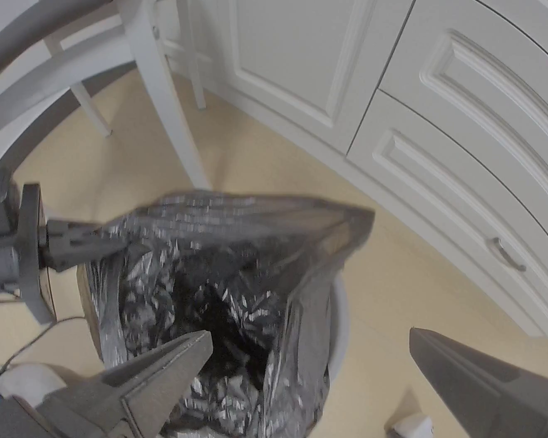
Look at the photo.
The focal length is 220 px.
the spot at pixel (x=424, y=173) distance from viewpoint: 32.8 centimetres
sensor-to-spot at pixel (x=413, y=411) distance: 29.7 centimetres
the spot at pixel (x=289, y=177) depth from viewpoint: 52.5 centimetres
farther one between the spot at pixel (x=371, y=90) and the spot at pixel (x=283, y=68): the spot at pixel (x=283, y=68)
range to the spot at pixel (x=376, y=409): 31.0 centimetres
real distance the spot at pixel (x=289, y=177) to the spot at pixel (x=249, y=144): 15.1 centimetres
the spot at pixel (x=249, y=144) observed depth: 56.9 centimetres
